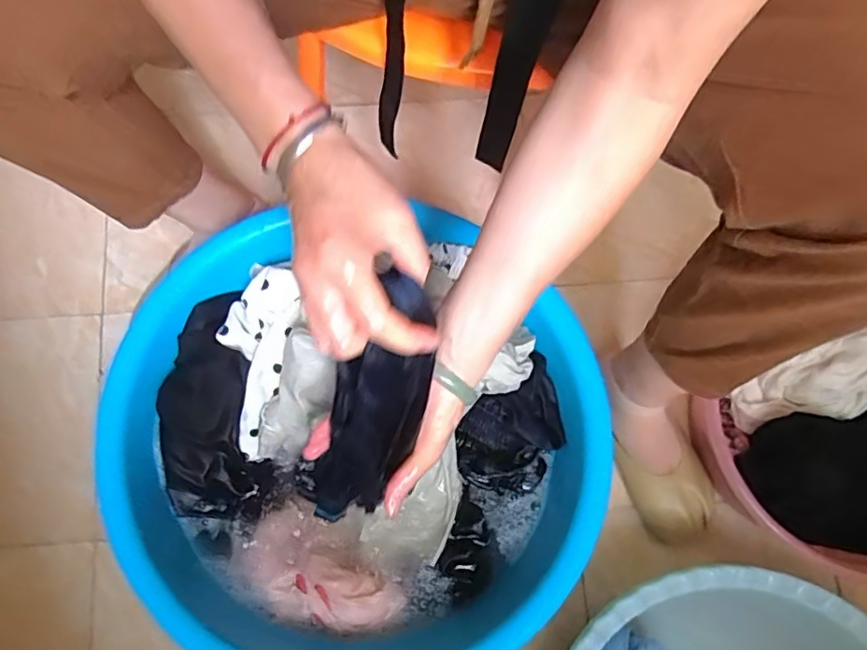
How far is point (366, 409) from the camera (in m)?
0.404
